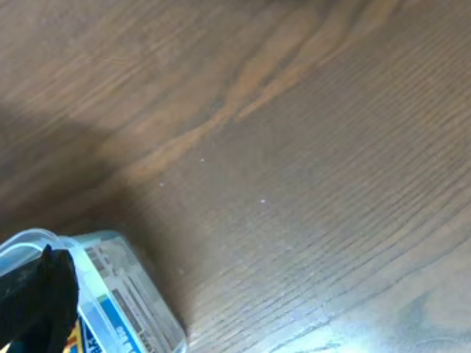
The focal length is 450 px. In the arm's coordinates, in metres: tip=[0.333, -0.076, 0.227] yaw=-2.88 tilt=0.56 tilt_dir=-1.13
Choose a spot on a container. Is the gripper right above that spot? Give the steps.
Container: pixel (128, 335)
Going straight down, the gripper lands at: (333, 212)
Offset right in the image ≈ -0.124 m
Offset up in the image ≈ -0.071 m
Image right, in the arm's axes = (cos(yaw), sin(yaw)) = (cos(-2.88), sin(-2.88)) = (-0.966, -0.259)
Image up, in the arm's axes = (-sin(yaw), cos(yaw)) = (0.259, -0.966)
Move = offset right × image right + offset up × image up = -0.124 × (-0.966, -0.259) + (-0.071) × (0.259, -0.966) = (0.101, 0.101) m
Target = tip + move = (0.333, -0.076) + (0.101, 0.101) = (0.434, 0.025) m
Length of the move = √(0.101² + 0.101²) = 0.143 m
Lined up (within 0.02 m)? 0.143 ≥ 0.02, so no
